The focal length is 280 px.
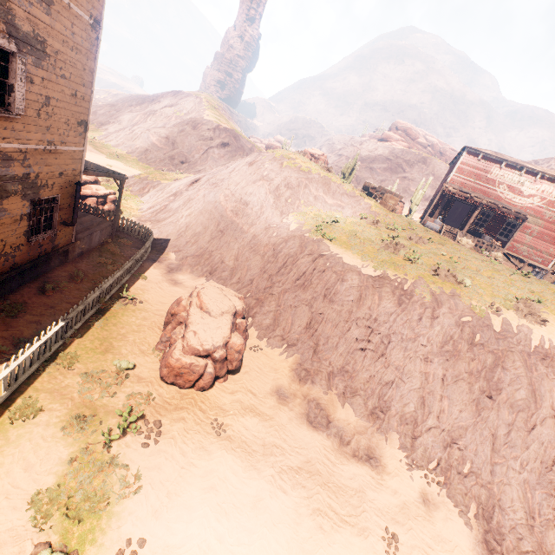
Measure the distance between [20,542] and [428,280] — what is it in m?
14.8

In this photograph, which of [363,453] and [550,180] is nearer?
[363,453]

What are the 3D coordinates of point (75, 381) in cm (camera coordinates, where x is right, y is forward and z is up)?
(-557, 766, -286)

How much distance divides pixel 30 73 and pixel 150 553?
11.7m

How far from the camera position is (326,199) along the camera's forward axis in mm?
20328

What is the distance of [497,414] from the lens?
9.66m

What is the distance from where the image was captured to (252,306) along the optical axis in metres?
13.7

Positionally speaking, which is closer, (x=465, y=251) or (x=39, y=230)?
(x=39, y=230)

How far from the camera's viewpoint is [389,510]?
7.87 m

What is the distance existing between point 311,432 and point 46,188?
1221 centimetres

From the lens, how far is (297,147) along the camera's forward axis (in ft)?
252

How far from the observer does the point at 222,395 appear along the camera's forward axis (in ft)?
30.2

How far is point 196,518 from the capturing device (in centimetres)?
601

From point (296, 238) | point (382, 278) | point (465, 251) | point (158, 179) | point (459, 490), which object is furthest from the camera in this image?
point (158, 179)

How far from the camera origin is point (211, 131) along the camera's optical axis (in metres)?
43.3

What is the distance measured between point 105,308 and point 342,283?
9.89m

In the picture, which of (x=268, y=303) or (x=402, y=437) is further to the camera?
(x=268, y=303)

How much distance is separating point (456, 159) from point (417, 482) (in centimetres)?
2714

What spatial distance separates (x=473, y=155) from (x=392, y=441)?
78.3 ft

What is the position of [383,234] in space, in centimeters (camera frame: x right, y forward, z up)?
(690, 1802, 279)

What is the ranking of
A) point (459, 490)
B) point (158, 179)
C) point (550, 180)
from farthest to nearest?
point (158, 179), point (550, 180), point (459, 490)

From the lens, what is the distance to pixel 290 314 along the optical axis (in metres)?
13.2

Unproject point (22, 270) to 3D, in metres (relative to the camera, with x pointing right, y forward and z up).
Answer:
(-8.75, 9.51, 0.25)
